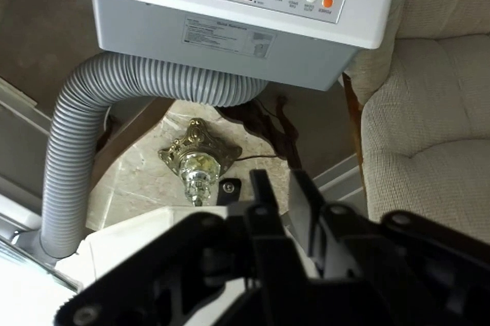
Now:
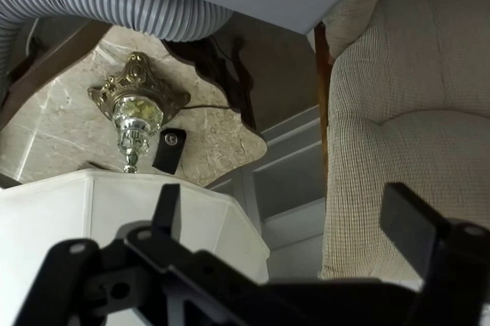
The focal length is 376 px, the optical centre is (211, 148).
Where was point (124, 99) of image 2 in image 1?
[188, 156]
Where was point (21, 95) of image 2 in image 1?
[104, 161]
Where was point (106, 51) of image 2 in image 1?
[171, 119]
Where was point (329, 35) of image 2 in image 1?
[355, 87]
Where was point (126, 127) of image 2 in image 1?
[191, 179]
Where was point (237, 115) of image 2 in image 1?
[284, 161]
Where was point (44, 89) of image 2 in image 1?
[124, 154]
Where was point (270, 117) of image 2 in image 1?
[319, 162]
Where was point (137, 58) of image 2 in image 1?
[196, 123]
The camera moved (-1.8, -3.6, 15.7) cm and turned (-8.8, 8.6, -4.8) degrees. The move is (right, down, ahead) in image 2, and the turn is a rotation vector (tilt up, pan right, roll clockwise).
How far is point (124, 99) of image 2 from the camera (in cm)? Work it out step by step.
Match in image 1: (188, 156)
Lens distortion: small
With the camera's turn undone = (188, 156) rotated by (8.8, -8.6, 4.8) degrees = (132, 93)
Parallax in x = 132 − 124 = 8 px, too small to triangulate
Estimated depth ≈ 84.0 cm
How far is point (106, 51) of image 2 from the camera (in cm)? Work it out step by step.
Match in image 1: (171, 119)
Lens distortion: small
With the camera's turn undone = (171, 119) rotated by (8.8, -8.6, 4.8) degrees = (116, 52)
Parallax in x = 116 − 106 = 10 px
Pixels from centre = 116 − 211 = -95 px
Depth = (focal length × move right − pixels from centre × move ahead) / parallax = (376 × (-1.8) − (-95) × 15.7) / 10 = (-676.8 − (-1491.5)) / 10 = 814.7 / 10 = 81.5 cm
